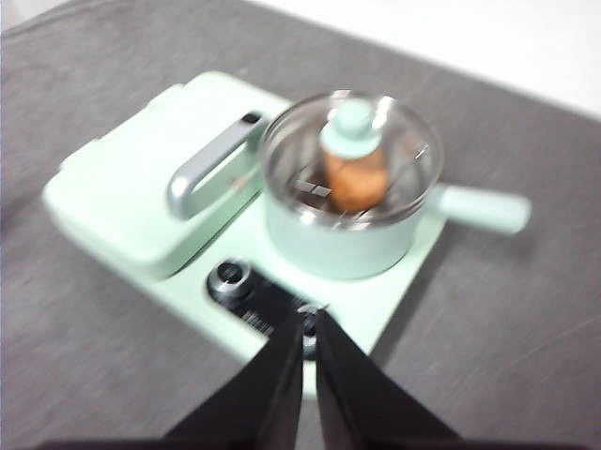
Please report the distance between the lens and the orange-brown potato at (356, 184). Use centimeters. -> 36.9 centimeters
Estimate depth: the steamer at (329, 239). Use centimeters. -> 34.3 centimeters
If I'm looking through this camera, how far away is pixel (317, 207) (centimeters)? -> 40.9 centimeters
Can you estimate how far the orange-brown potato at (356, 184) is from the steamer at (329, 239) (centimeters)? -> 6.0 centimeters
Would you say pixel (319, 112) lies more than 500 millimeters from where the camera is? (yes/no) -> no
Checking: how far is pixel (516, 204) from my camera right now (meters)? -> 0.365 meters
